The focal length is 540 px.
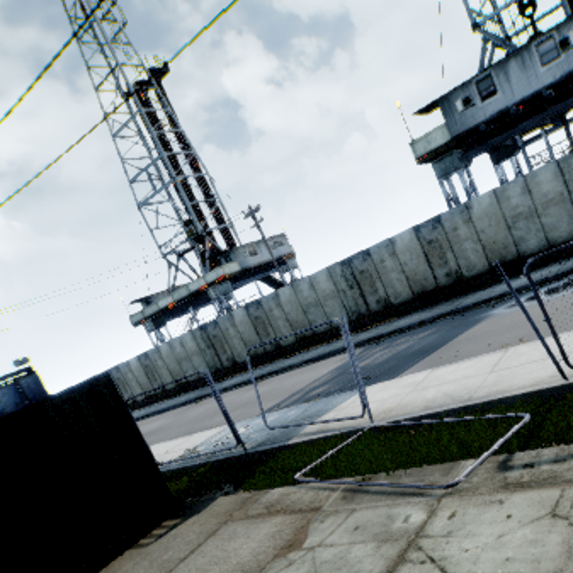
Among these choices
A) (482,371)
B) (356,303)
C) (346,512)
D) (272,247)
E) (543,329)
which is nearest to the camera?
(346,512)

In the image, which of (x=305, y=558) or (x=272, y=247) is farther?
(x=272, y=247)

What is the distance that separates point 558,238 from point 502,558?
58.9ft

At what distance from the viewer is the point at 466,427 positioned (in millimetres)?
7878

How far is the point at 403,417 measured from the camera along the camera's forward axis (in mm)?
9689

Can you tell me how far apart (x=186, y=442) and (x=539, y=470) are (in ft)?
44.4

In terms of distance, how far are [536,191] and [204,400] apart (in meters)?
18.5

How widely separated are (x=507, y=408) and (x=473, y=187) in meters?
21.3

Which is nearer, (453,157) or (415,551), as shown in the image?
(415,551)

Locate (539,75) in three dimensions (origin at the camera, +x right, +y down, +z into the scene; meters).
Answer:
(10.21, -8.25, 22.28)

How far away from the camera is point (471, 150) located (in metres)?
25.7

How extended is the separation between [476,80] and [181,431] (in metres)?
19.1

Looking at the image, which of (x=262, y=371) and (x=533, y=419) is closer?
(x=533, y=419)

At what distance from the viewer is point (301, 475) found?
8.97m

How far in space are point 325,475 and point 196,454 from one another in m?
6.00

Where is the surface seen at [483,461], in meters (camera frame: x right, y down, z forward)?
(2.48, 2.21, 6.37)

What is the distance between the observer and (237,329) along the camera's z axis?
30977 mm

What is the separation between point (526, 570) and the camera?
4082 mm

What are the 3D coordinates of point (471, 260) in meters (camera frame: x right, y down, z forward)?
(7.63, -0.93, 21.97)

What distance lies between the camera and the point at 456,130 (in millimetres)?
24748

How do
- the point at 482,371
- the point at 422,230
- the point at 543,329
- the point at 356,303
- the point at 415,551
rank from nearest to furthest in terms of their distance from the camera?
1. the point at 415,551
2. the point at 482,371
3. the point at 543,329
4. the point at 422,230
5. the point at 356,303

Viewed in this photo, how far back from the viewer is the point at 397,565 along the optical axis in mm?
5045

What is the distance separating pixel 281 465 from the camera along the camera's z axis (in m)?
10.2
